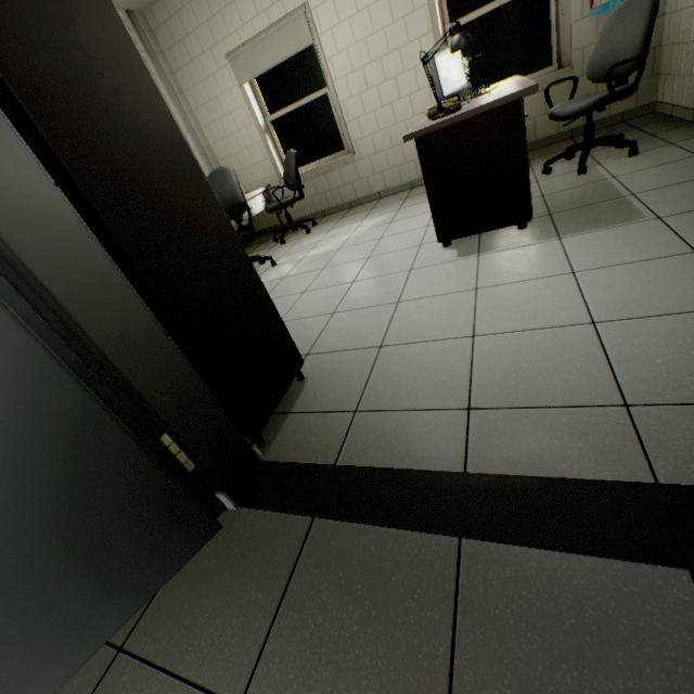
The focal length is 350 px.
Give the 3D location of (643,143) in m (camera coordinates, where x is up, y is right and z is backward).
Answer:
(1.86, 2.71, -3.18)

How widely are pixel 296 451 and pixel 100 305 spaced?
36.4 inches

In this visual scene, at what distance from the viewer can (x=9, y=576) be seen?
90cm

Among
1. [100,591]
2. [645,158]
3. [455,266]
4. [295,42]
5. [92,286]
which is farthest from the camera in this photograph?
[295,42]

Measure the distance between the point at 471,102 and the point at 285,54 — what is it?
3.31 metres

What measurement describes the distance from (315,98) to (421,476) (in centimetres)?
551

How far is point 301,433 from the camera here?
1.61 m

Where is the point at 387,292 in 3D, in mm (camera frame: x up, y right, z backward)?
(399, 296, -2529)

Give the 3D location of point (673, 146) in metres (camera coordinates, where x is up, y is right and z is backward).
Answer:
(1.64, 2.69, -2.85)

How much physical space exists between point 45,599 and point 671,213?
3.29m

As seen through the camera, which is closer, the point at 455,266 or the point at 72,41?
the point at 72,41

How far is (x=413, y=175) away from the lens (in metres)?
5.04

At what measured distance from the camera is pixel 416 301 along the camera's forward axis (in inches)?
88.7

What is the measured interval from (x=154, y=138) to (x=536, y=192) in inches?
123

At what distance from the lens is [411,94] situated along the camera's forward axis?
176 inches

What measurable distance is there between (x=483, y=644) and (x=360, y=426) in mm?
829

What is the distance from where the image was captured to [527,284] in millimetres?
1957

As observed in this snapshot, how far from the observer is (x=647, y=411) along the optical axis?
1111 millimetres

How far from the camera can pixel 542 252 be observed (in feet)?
7.22

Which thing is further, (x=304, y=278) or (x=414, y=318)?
(x=304, y=278)

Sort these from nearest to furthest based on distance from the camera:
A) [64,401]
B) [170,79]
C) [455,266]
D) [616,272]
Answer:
[64,401]
[616,272]
[455,266]
[170,79]

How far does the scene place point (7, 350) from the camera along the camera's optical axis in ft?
2.71

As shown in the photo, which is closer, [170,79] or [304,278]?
[304,278]
